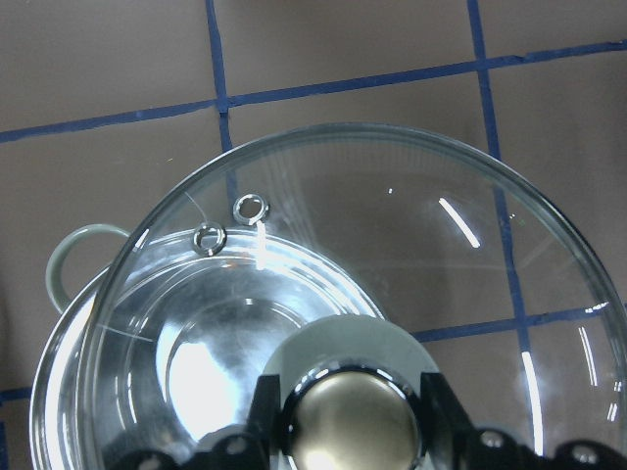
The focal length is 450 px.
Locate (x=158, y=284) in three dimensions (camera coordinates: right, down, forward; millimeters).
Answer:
(-76, 25, 215)

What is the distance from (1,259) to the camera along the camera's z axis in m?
0.417

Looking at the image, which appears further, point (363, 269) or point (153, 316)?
point (363, 269)

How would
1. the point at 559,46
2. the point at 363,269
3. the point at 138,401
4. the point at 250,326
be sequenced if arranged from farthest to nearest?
1. the point at 559,46
2. the point at 363,269
3. the point at 250,326
4. the point at 138,401

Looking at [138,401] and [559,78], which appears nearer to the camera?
[138,401]

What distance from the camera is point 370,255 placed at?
38.8cm

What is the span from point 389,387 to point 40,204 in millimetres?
404

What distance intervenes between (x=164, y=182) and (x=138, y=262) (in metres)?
0.231

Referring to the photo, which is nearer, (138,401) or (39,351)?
(138,401)

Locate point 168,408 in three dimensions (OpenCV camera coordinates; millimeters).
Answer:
(-75, 87, 223)

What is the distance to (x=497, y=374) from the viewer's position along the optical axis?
405 mm

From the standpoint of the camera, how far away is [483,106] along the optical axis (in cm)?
41.5

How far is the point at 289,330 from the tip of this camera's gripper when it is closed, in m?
0.108

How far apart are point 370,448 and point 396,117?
1.101 feet

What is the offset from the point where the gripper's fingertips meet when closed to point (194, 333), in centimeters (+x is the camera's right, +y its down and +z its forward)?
(-7.6, -0.7, 7.7)

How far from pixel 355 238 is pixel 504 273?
0.143 m

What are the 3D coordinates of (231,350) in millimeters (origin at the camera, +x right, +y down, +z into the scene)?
(-48, 65, 250)

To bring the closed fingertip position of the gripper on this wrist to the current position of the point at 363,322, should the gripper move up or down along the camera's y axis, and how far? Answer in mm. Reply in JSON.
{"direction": "up", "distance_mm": 28}

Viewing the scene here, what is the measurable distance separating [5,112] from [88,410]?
35.8 centimetres

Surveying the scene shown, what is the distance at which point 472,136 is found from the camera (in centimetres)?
41.4

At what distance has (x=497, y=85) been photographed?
16.36 inches

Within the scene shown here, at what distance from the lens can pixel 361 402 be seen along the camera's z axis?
5.26 inches

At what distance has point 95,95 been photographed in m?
0.422

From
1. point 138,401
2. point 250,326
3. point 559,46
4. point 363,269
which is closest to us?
point 138,401

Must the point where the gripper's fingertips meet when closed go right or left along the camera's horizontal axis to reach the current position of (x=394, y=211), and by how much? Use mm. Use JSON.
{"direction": "right", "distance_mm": 52}

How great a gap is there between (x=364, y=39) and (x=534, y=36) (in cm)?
15.6

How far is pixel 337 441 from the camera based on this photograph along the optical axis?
5.18 inches
